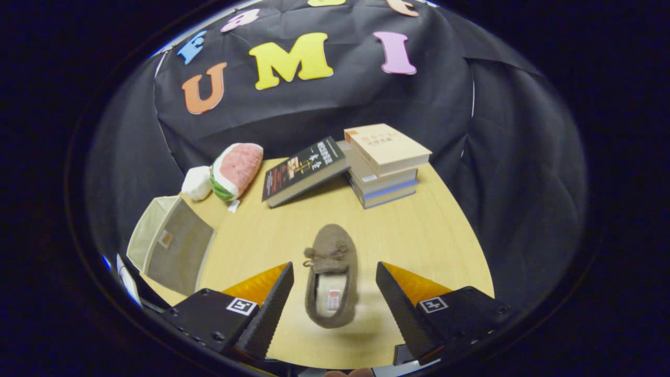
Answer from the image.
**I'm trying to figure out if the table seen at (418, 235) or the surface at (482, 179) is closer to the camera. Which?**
table seen at (418, 235)

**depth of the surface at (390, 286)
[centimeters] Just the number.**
10.4

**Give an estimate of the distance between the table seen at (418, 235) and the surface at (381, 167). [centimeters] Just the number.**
19.4

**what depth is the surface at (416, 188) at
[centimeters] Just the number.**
47.0

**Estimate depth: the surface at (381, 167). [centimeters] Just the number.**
36.9

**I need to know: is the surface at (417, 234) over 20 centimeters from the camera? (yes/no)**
yes

